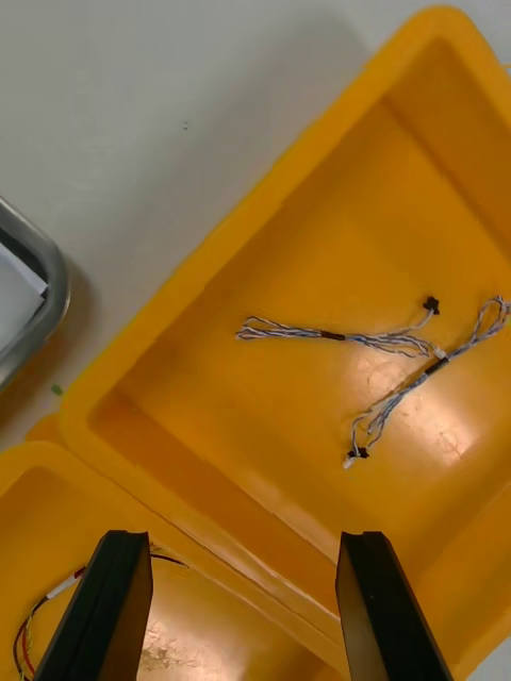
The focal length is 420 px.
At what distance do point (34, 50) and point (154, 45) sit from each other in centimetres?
7.0

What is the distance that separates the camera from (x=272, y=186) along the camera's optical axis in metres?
0.21

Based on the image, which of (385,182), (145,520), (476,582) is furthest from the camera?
(476,582)

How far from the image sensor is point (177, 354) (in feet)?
0.94

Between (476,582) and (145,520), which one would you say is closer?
(145,520)

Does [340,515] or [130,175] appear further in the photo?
[340,515]

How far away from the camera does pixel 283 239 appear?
0.933 ft

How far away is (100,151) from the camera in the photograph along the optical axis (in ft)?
0.85

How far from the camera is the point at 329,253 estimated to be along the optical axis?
291 millimetres

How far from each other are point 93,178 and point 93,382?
0.435 ft

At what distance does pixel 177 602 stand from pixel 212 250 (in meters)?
0.27

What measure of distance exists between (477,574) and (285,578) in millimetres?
175

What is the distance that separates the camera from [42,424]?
11.00 inches

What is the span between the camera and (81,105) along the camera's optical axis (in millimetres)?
253

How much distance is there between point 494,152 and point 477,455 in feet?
0.76

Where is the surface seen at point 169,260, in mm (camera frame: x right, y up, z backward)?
(-51, 53, -279)

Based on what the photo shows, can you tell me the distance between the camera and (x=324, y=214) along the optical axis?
0.938 ft

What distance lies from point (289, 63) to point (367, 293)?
0.16 meters

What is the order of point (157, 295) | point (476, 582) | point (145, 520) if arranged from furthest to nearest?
point (476, 582)
point (145, 520)
point (157, 295)

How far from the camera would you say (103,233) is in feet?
0.88

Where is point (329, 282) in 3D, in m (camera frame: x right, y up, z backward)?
(0.058, 0.040, -0.295)

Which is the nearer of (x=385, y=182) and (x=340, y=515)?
(x=385, y=182)

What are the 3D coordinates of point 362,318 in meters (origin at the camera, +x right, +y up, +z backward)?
(0.084, 0.016, -0.303)
